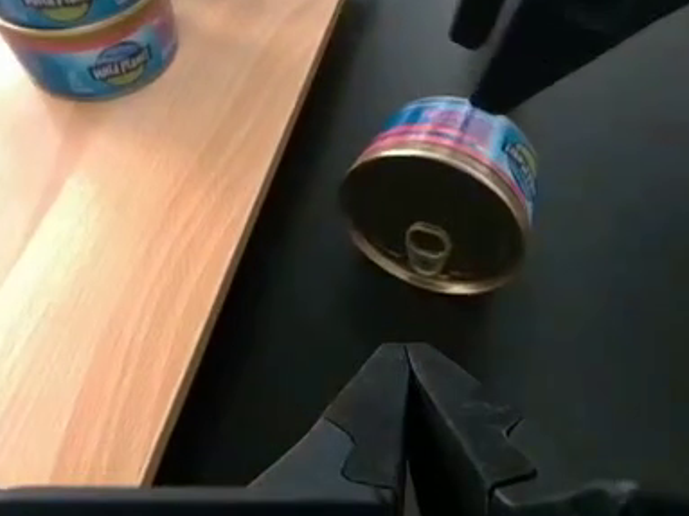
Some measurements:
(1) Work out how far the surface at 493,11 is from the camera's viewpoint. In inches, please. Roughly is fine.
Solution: 7 in
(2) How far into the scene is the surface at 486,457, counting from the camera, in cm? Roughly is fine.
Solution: 6 cm
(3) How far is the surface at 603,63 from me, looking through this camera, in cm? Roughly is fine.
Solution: 37 cm
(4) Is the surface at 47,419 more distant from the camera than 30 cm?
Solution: no
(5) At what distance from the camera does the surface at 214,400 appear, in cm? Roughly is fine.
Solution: 26 cm
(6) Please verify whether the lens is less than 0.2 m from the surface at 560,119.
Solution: no
